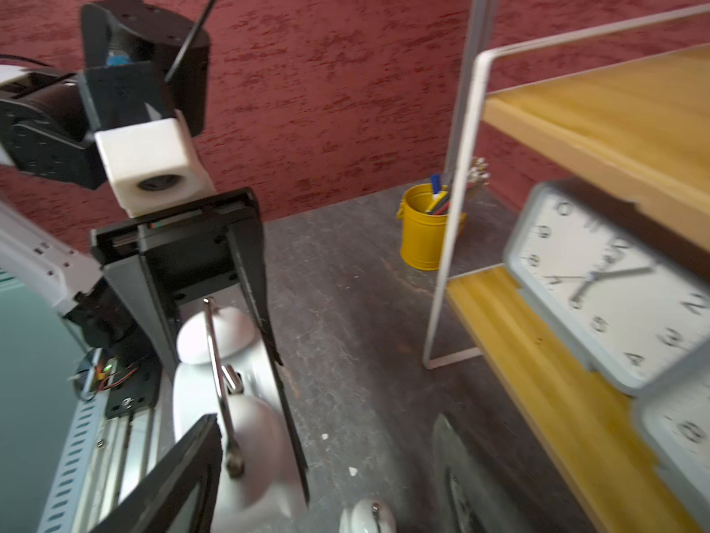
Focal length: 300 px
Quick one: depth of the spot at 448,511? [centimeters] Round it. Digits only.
9
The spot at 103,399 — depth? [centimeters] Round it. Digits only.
41
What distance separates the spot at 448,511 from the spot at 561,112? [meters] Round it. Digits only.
0.20
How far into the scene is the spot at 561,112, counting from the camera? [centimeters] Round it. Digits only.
18
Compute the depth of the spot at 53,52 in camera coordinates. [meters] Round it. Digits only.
0.43
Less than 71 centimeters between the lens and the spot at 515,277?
Yes.
